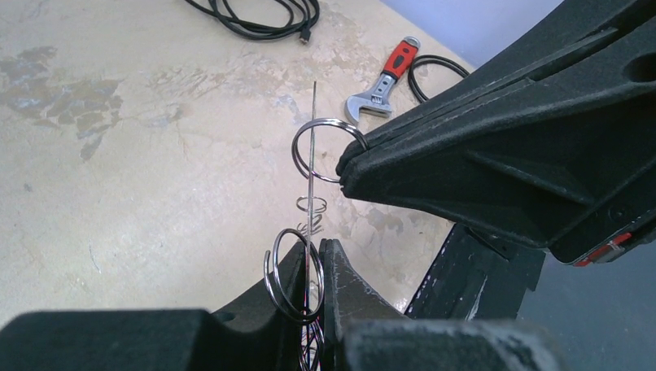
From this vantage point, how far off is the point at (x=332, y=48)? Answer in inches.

22.2 inches.

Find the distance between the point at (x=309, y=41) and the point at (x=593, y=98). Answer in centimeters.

53.0 centimeters.

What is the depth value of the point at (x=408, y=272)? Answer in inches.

15.8 inches.

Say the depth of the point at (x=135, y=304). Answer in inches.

12.4 inches.

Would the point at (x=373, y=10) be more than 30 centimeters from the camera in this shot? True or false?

True.

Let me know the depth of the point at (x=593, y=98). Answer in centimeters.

8.2 centimeters.

